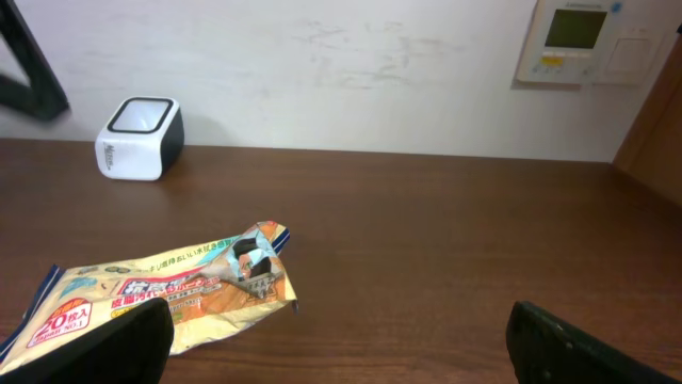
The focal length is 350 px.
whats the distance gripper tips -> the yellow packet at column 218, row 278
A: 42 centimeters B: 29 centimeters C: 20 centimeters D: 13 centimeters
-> C
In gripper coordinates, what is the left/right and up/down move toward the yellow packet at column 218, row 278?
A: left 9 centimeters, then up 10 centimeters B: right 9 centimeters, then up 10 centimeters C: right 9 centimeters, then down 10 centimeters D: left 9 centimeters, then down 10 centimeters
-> D
